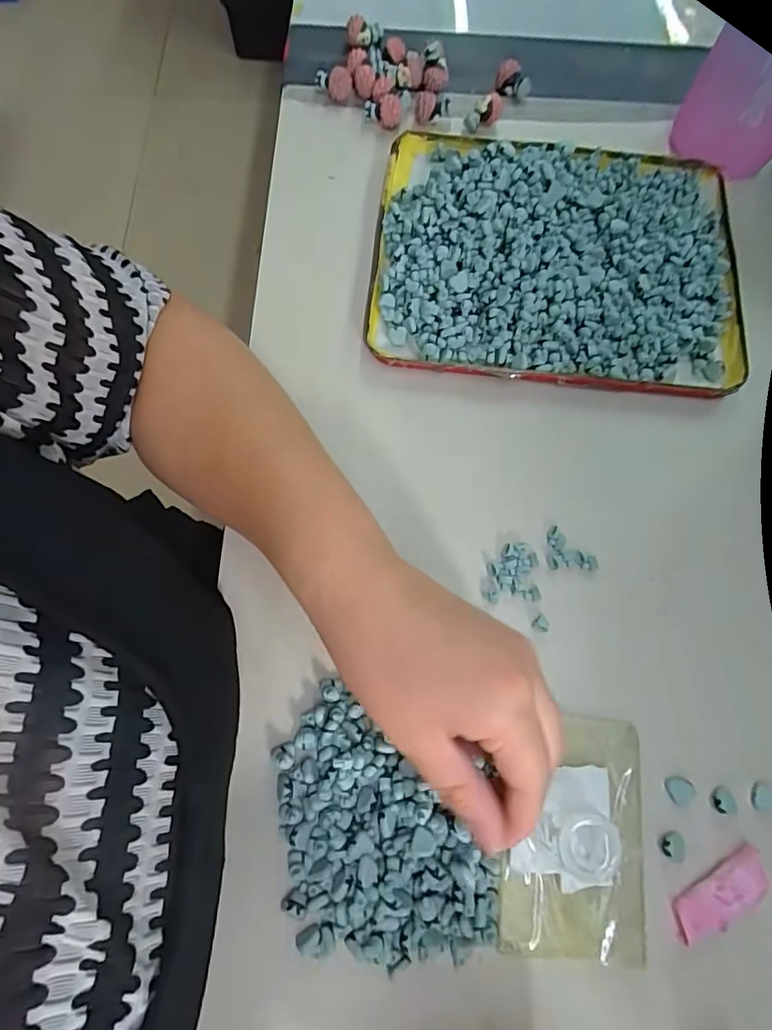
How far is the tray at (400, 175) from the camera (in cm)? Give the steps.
Endpoints: (372, 248), (741, 287)
Real span ≈ 25.2 cm
Span in pixels = √((741 − 372)² + (287 − 248)²) = 371 px
Focal length ≈ 530 px
Distance from the camera = focal length × real span / span in pixels = 530 × 25.2 / 371 = 36.0 cm
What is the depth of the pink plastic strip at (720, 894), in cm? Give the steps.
Endpoints: (677, 931), (762, 863)
Real span ≈ 5.2 cm
Span in pixels = √((762 − 677)² + (931 − 863)²) = 109 px
Distance from the camera = focal length × real span / span in pixels = 530 × 5.2 / 109 = 25.3 cm
